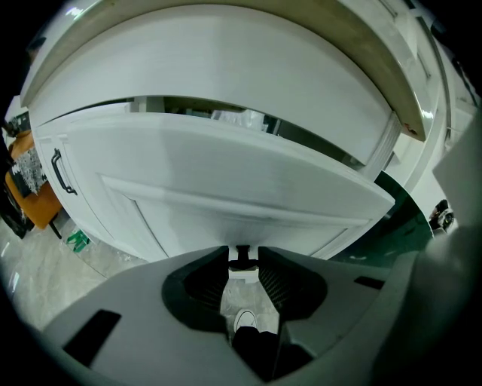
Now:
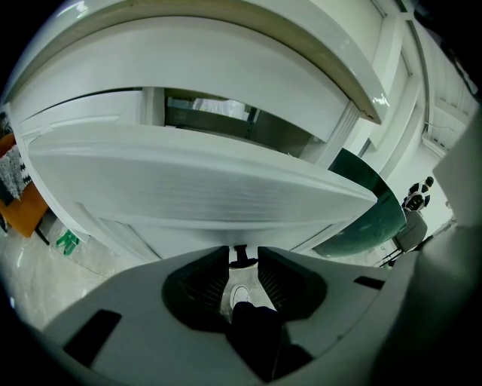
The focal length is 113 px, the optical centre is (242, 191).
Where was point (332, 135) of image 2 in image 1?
[372, 156]
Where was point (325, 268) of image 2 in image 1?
on the gripper
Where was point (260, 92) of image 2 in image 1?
[284, 96]
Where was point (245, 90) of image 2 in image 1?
[261, 94]
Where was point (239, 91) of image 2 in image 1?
[252, 95]
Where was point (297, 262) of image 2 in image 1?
on the gripper
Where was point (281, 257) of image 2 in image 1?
on the gripper
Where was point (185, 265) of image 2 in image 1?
on the gripper
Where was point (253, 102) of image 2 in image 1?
[273, 111]
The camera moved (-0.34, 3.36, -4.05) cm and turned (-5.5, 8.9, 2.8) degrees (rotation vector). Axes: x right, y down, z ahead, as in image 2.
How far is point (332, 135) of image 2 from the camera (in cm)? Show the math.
Same point in image 1: (372, 156)
Lens distortion: too large to triangulate
Depth by eye ≈ 16.1 cm
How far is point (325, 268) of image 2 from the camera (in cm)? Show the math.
Same point in image 1: it moves with the camera, so can't triangulate
Depth by eye ≈ 5.0 cm
